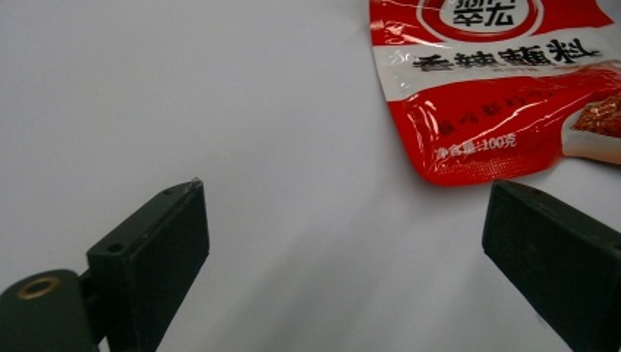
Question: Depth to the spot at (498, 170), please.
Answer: The depth is 14.9 centimeters.

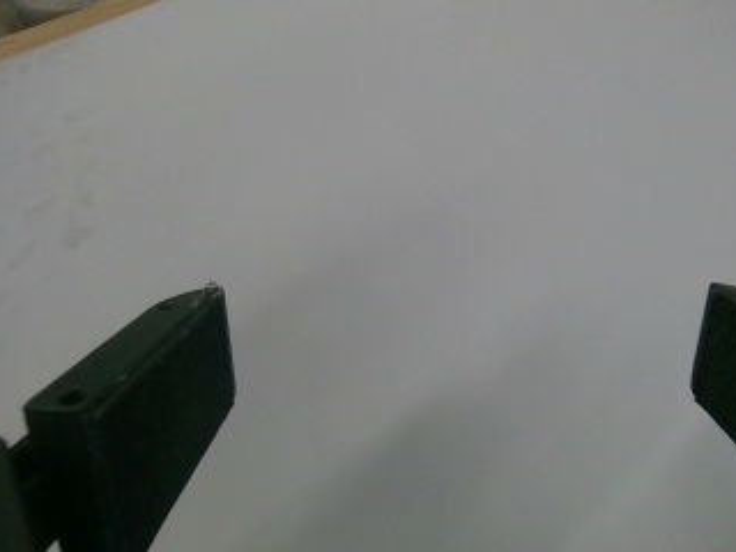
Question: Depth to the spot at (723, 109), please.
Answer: The depth is 20.4 centimeters.

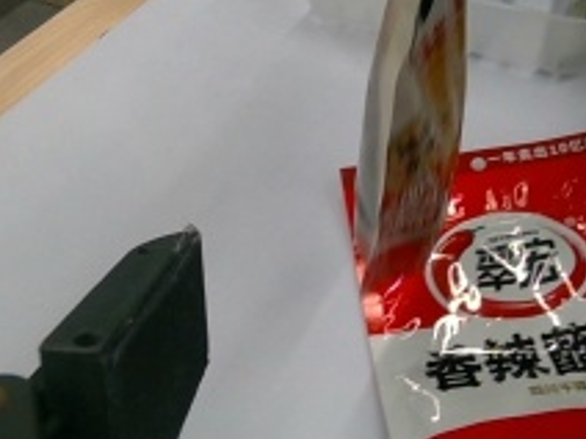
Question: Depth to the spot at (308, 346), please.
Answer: The depth is 28.8 centimeters.

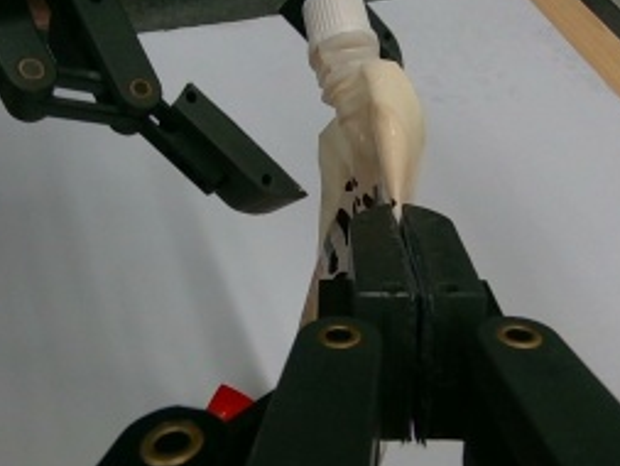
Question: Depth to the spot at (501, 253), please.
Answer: The depth is 33.9 centimeters.

